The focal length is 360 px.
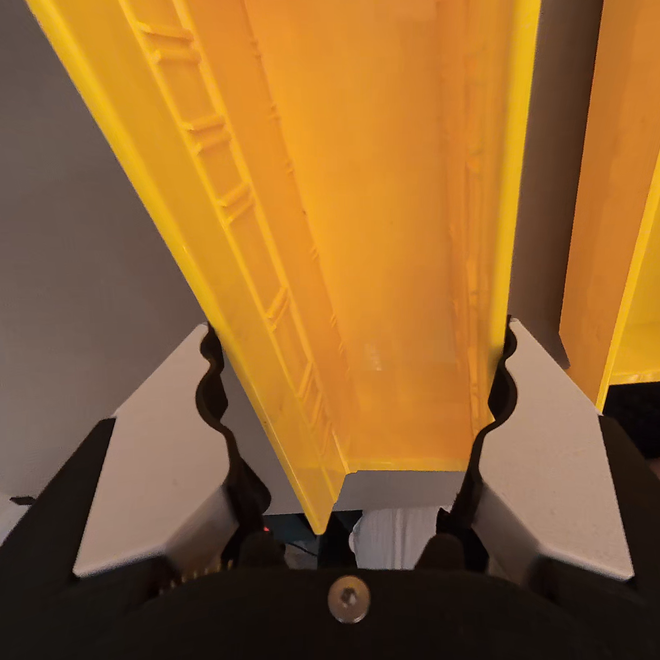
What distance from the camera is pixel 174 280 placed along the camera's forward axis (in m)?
0.32

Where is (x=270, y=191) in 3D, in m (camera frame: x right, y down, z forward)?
(-0.026, -0.061, 0.169)

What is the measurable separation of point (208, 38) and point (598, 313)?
0.22 metres

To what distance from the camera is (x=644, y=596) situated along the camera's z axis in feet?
0.16

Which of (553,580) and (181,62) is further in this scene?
(181,62)

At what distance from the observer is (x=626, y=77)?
0.495 ft

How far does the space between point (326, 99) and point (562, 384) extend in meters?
0.16

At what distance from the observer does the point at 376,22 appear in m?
0.15

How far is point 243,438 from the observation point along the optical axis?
437 millimetres

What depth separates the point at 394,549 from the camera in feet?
1.87

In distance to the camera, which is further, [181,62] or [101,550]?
[181,62]

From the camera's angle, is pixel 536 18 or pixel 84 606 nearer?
pixel 84 606

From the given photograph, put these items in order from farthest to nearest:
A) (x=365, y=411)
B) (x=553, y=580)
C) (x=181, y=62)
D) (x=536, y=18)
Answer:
(x=365, y=411) > (x=181, y=62) > (x=536, y=18) > (x=553, y=580)

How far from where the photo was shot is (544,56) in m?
0.19

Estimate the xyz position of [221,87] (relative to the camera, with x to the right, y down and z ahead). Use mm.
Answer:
(-38, -87, 141)

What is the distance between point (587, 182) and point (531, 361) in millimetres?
169

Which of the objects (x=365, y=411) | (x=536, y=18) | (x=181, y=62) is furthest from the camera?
(x=365, y=411)

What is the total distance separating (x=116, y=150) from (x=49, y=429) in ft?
1.69

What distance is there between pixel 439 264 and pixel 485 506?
0.16 meters

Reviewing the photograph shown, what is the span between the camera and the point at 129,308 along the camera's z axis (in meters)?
0.34

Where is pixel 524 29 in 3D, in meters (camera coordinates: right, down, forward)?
(0.043, -0.065, 0.079)

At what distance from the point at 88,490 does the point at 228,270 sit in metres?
0.08

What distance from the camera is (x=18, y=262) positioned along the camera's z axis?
1.102 ft
